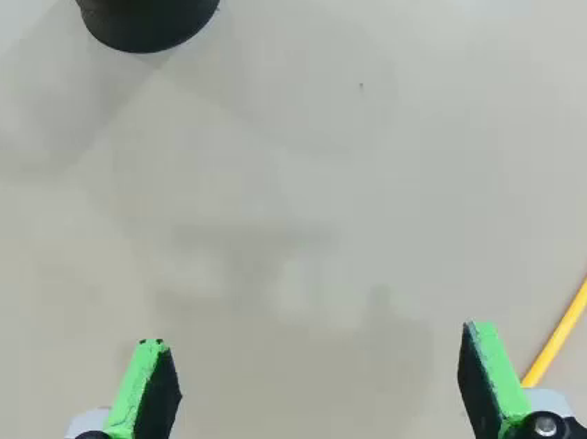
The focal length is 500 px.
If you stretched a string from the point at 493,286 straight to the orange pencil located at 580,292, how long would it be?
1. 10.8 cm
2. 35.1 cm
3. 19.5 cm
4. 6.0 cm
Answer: 4. 6.0 cm
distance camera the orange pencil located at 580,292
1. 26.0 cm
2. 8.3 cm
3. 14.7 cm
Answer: 1. 26.0 cm
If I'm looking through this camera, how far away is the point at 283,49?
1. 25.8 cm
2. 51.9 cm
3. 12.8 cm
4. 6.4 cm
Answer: 1. 25.8 cm
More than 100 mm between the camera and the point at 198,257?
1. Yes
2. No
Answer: 1. Yes
